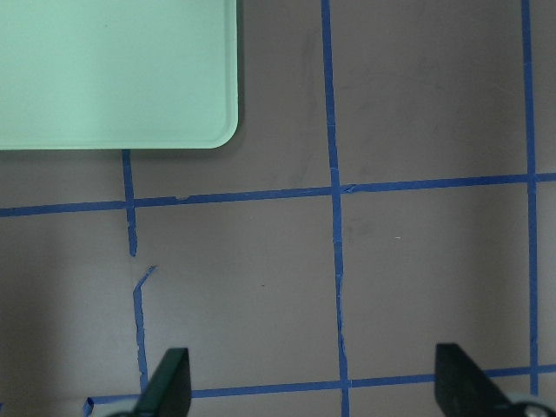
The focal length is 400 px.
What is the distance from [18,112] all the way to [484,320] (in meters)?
0.606

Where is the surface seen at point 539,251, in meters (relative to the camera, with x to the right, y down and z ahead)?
(0.316, 0.050, 0.489)

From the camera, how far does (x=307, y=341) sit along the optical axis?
491mm

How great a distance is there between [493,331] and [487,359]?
0.117 ft

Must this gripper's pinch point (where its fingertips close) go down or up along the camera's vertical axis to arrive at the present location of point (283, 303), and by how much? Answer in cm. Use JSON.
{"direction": "down", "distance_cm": 5.5}

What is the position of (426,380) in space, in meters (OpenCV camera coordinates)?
(0.181, 0.211, 0.497)

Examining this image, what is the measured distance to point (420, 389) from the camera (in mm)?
498

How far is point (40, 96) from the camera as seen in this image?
46.3 centimetres

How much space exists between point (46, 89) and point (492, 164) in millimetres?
529

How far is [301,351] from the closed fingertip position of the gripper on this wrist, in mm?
351

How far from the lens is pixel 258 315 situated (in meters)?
0.488

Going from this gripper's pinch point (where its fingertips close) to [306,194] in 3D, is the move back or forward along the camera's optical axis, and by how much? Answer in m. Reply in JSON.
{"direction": "forward", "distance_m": 0.319}

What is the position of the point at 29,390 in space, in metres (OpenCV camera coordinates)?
(-0.305, 0.221, 0.489)

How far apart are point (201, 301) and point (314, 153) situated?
22.3cm

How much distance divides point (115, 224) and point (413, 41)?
1.345 ft

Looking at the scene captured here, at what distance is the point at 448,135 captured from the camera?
47.7cm

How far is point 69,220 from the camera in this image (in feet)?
1.565

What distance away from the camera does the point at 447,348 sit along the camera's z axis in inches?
5.44

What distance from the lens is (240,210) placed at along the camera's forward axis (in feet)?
1.573

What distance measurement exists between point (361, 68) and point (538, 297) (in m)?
0.352

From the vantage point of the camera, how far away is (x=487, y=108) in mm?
476

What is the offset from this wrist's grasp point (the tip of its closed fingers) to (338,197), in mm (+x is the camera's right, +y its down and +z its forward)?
(58, -73, 320)
